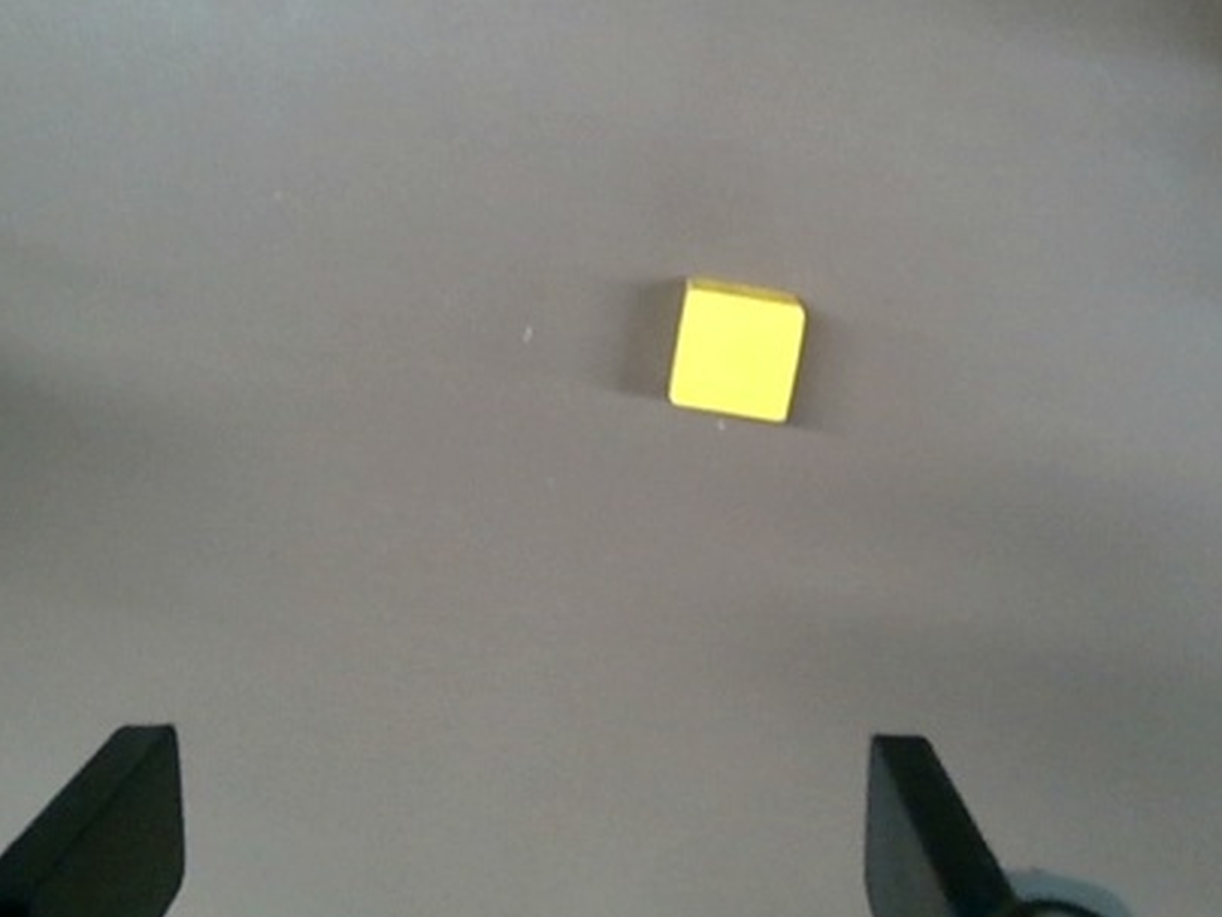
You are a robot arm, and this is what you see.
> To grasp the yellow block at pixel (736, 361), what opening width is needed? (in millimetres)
roughly 49 mm
